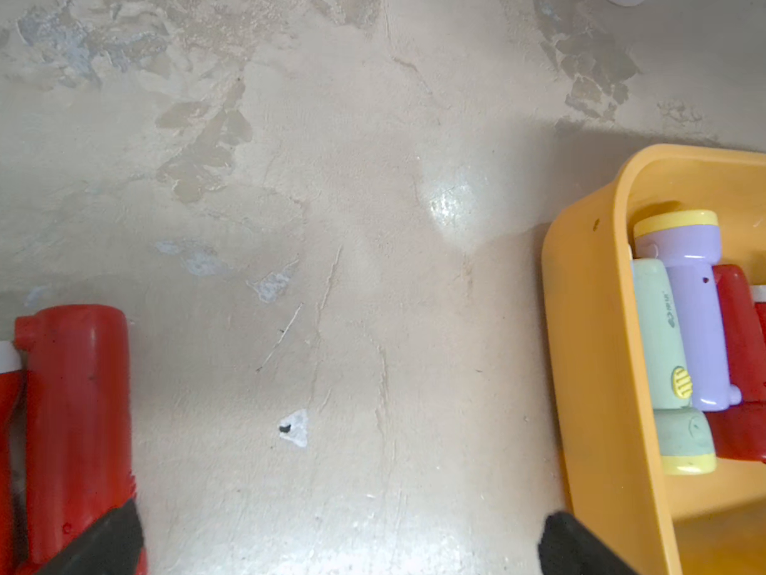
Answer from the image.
- If this photo were flipped horizontally, would the plain red flashlight near (77,421) appear on the left or right side of the gripper?
(A) left
(B) right
- (B)
- From the camera's view, if the gripper moved a little rightward, would the space between it and the pale green flashlight near (661,336) get smaller or larger?
(A) larger
(B) smaller
- (B)
- If a divider is placed between the pale green flashlight near (661,336) and the plain red flashlight near (77,421), on which side of it in the image does the plain red flashlight near (77,421) end up, right or left?
(A) left
(B) right
- (A)
- Compared with the left side of the image, does the right side show less or more of the tray near (581,349)?
(A) more
(B) less
- (A)
